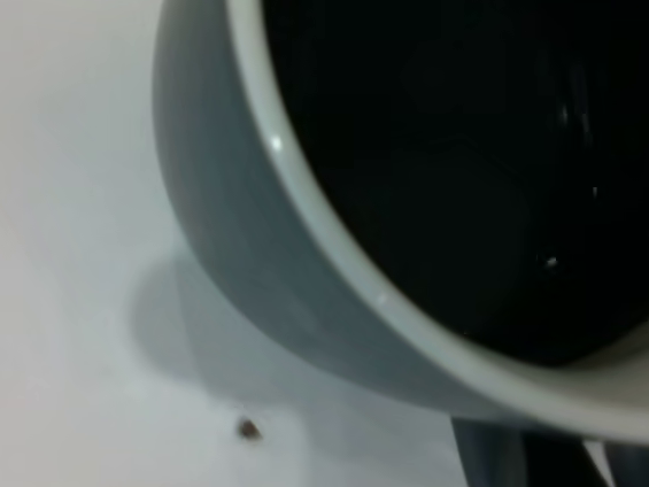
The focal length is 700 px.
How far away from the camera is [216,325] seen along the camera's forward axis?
15.3 cm

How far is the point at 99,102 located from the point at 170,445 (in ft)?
0.249

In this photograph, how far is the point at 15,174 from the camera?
14.6cm

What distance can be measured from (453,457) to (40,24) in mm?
133

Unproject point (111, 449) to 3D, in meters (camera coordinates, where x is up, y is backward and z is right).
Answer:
(-0.043, -0.146, -0.045)

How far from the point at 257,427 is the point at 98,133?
7.3 centimetres

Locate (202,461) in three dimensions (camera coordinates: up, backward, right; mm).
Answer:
(-47, -151, -26)

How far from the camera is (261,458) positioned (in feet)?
0.501

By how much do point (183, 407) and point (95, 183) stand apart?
0.169ft

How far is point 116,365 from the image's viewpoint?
0.147 metres

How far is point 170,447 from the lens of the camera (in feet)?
0.494

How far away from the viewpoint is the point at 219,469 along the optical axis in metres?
0.150

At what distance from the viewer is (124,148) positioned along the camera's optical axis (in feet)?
0.498

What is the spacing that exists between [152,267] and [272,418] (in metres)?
0.043

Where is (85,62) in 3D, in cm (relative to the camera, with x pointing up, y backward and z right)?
(3.9, -15.2, -5.2)

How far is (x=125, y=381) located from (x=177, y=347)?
0.041 feet

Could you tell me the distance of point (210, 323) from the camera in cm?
15.3

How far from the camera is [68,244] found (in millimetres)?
147
